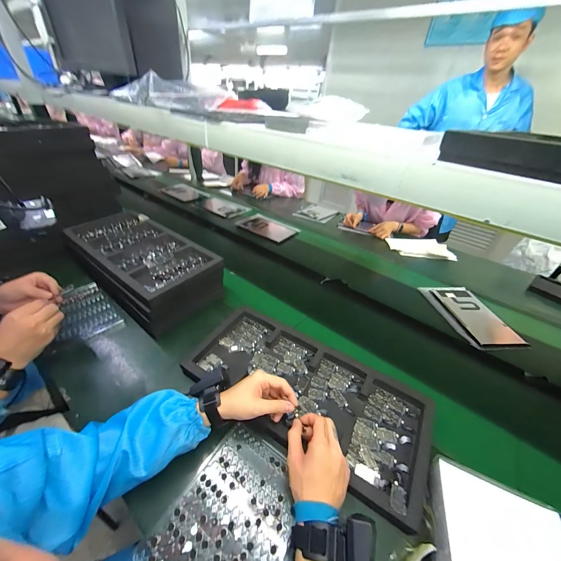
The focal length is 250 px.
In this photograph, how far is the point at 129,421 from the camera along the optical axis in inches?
15.59

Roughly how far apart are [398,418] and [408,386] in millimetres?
75

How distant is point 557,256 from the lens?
122.4 centimetres

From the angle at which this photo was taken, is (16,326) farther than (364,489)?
Yes

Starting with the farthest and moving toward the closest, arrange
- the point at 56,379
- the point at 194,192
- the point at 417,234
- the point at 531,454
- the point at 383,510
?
the point at 194,192 > the point at 417,234 > the point at 56,379 > the point at 531,454 > the point at 383,510

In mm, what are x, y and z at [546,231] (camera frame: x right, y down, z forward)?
(270, -50, 255)

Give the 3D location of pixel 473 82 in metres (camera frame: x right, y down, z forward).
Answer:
(1.034, -1.057, 1.345)

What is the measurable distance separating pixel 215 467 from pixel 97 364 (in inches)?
15.02

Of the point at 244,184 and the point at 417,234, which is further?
the point at 244,184

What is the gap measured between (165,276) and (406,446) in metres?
0.636

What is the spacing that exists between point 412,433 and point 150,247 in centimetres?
79.8

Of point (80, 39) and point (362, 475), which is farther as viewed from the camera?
point (80, 39)

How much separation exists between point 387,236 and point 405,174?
3.205 feet

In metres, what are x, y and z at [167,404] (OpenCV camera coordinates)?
(-0.189, 0.208, 0.420)

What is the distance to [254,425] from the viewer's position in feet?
1.553

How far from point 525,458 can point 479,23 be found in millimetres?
2722

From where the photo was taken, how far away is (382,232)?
122.0 cm

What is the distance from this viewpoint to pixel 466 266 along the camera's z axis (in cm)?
116.7

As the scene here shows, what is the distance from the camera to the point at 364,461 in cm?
43.1

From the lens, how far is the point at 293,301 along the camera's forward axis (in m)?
0.877

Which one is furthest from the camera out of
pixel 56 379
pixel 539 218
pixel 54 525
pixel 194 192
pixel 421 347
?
pixel 194 192

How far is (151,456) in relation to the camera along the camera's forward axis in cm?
37.2

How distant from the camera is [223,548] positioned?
1.152ft
